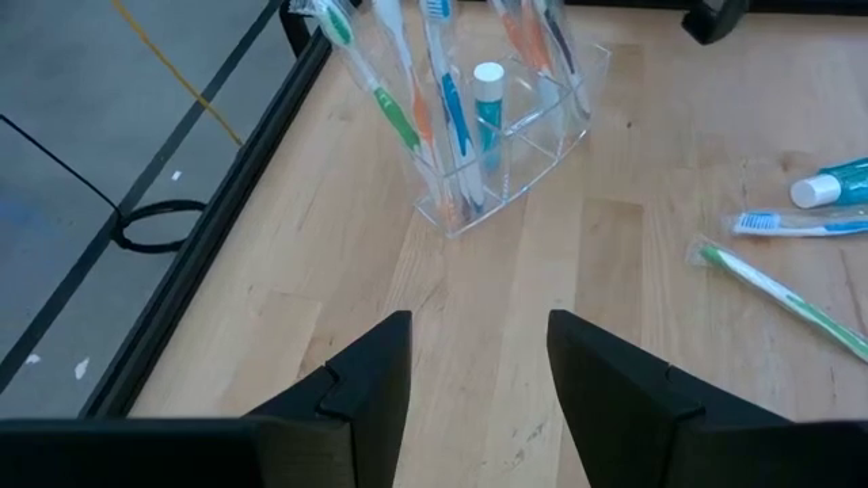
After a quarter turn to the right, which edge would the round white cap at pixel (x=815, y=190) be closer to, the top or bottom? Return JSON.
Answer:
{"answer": "bottom"}
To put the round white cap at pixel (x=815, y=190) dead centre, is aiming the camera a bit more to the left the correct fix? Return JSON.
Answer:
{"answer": "no"}
